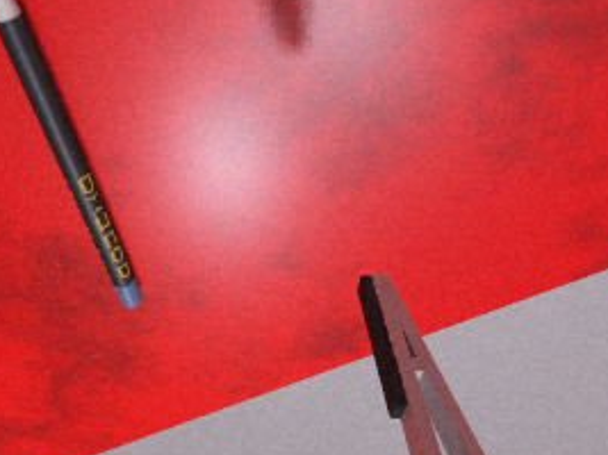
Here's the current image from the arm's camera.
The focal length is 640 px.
**For this image, determine the depth of the pen at 58,133. Measure in inches.**
7.0

**From this vantage point, how far off is pixel 260,287, in inches?**
9.8

**In this picture, how far from the camera is pixel 315,55, in inches?**
7.1

**I'd like to know which is nearer the camera: pixel 545,237 or pixel 201,108.**
pixel 201,108

**Work out how far pixel 588,428 is from the camera's viewpoint. Measure in inches.**
81.9

**How distant is the pen at 58,133 from pixel 588,428, in inches?**
84.9

